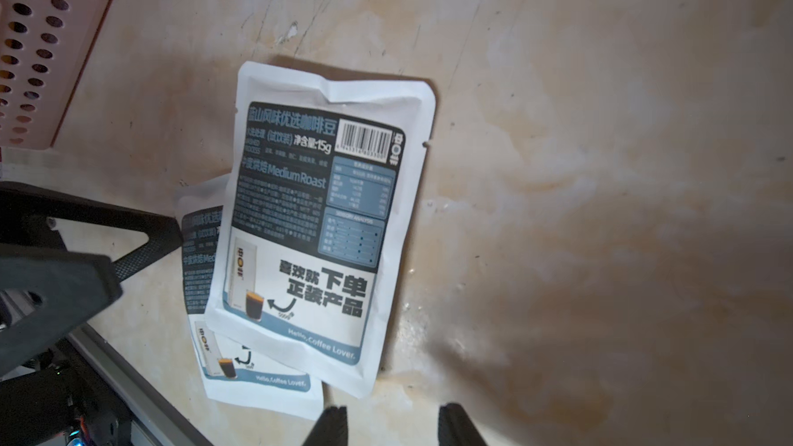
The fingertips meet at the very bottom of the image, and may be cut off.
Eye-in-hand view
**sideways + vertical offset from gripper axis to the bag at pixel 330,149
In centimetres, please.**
2.5 cm to the left, 7.1 cm up

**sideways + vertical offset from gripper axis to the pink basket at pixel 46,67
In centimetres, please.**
28.2 cm to the left, 10.9 cm up

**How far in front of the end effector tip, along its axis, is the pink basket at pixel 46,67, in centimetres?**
21.7 cm

